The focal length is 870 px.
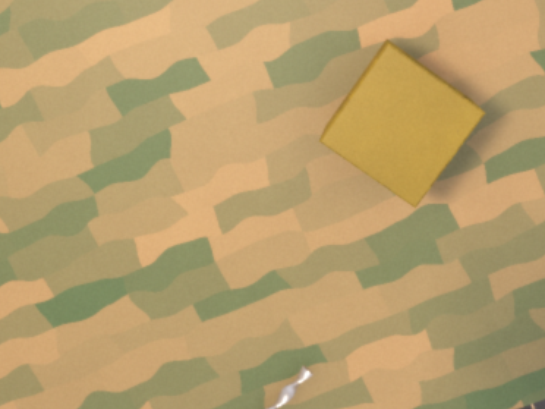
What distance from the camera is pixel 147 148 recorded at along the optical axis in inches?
16.77

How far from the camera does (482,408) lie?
1.429 feet

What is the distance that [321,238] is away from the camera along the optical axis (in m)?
0.426

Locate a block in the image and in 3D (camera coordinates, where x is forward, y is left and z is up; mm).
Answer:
(402, 123), at (358, -54, 34)

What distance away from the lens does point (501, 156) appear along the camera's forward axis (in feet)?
1.332

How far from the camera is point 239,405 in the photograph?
0.451 m

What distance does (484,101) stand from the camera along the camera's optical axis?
0.401m
